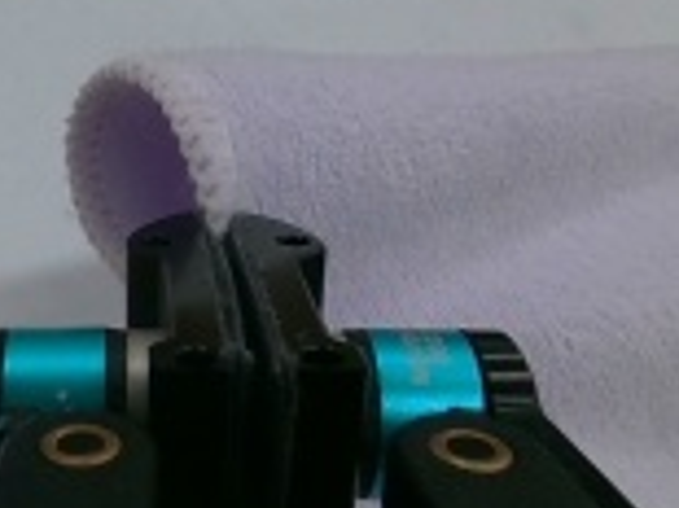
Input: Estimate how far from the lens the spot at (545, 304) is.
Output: Maybe 17.1 cm.
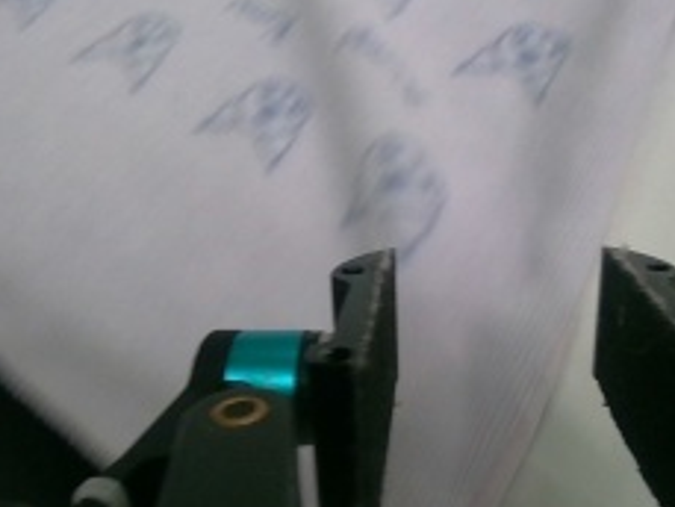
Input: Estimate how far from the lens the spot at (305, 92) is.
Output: Maybe 17.0 cm.
